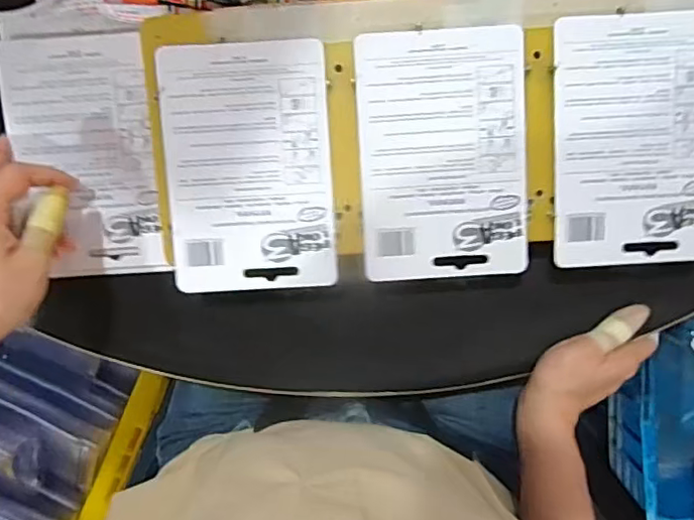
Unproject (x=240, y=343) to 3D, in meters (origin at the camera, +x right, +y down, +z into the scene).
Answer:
(-0.084, 0.065, 0.461)

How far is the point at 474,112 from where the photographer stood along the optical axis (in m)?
0.39

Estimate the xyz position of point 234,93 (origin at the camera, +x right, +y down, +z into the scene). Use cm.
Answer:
(-7.5, -11.1, 39.1)

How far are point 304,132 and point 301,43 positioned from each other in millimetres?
57

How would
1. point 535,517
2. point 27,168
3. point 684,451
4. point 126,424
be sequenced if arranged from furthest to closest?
1. point 684,451
2. point 126,424
3. point 535,517
4. point 27,168

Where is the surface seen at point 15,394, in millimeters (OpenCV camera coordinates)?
(-314, 128, 556)

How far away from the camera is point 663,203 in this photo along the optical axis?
0.40 m

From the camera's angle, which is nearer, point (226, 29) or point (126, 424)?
point (226, 29)

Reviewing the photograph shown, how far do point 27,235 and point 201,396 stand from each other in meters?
0.22

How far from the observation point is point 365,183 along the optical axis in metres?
0.40

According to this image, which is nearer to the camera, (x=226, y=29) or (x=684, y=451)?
(x=226, y=29)

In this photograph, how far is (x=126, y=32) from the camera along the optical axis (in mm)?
413

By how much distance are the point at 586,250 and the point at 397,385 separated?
0.18 metres

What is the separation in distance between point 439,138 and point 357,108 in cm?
5.9

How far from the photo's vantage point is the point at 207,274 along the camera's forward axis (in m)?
0.41

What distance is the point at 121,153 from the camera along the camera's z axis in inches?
16.75

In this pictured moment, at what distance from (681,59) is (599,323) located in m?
0.19

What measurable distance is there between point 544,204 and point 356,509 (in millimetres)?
240

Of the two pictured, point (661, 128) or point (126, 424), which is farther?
point (126, 424)

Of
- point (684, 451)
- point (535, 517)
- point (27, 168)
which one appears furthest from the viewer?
point (684, 451)

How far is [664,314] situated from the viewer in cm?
45.2

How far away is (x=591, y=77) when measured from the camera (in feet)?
1.27

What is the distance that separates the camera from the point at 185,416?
1.738 ft
